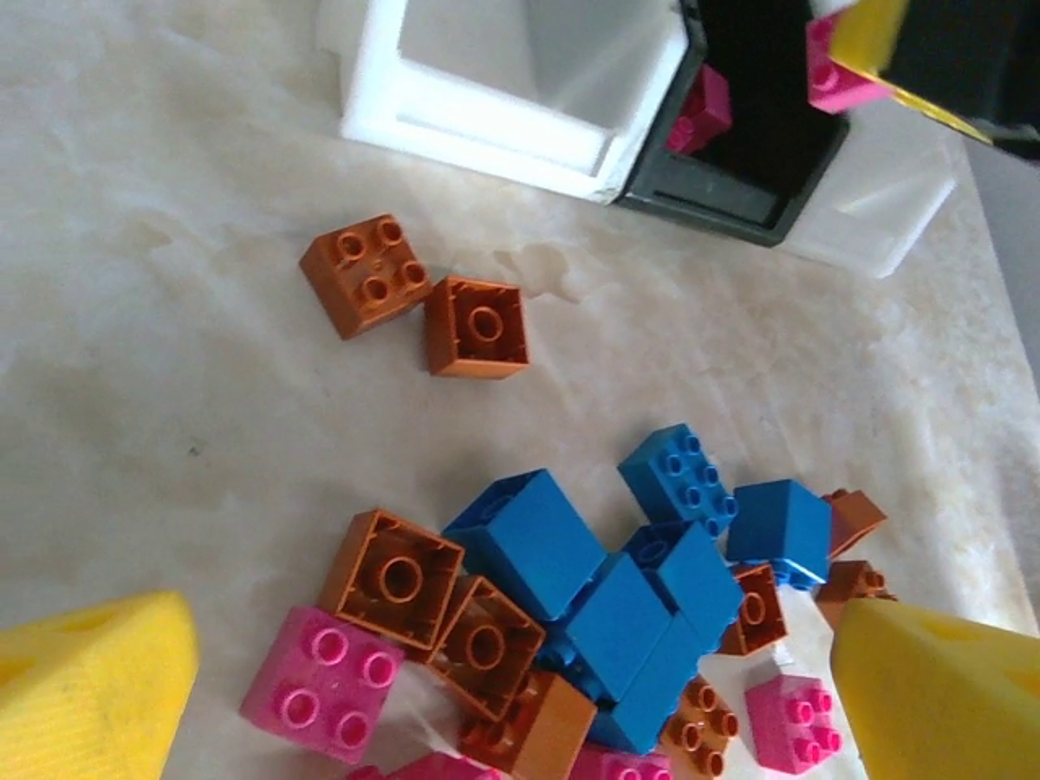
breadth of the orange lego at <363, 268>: 36 mm
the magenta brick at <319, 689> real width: 34 mm
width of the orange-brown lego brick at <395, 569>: 35 mm
